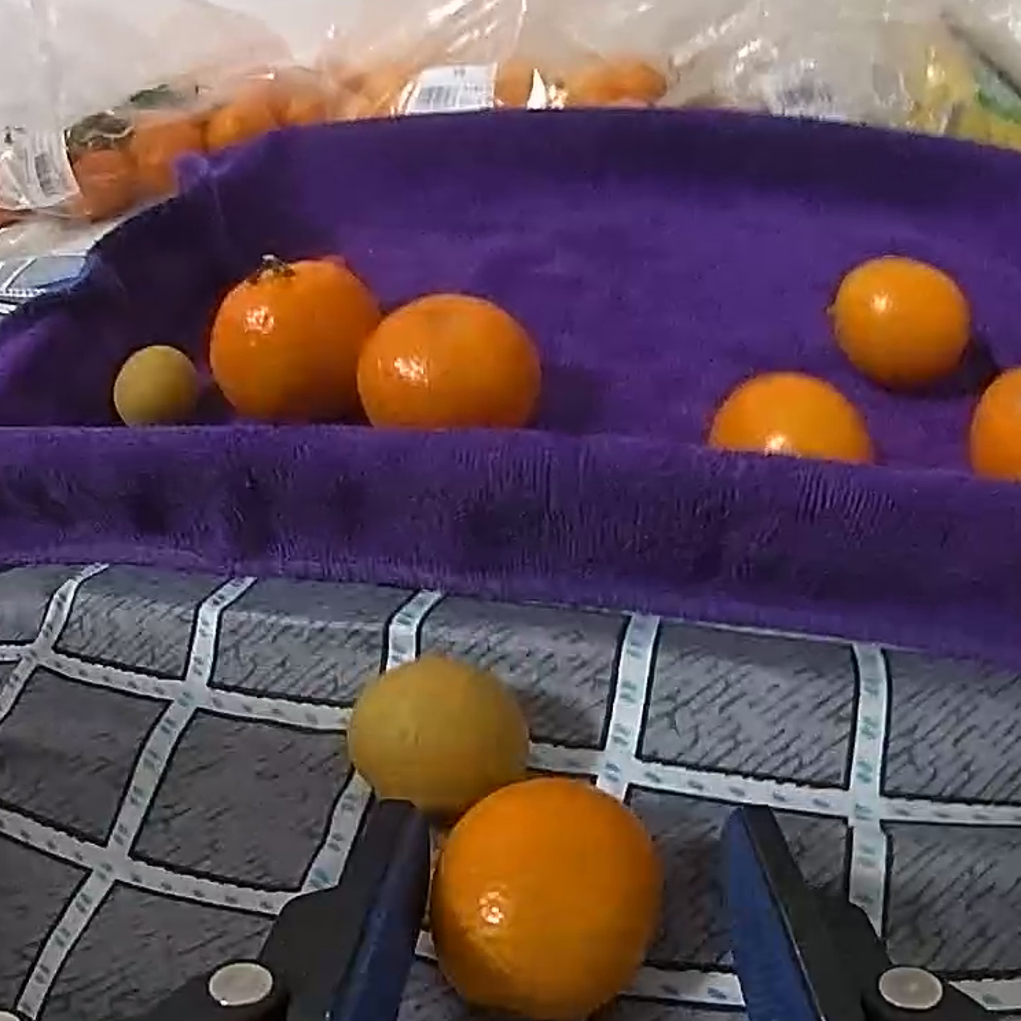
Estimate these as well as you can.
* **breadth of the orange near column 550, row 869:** 30 millimetres
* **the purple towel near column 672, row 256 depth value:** 255 millimetres
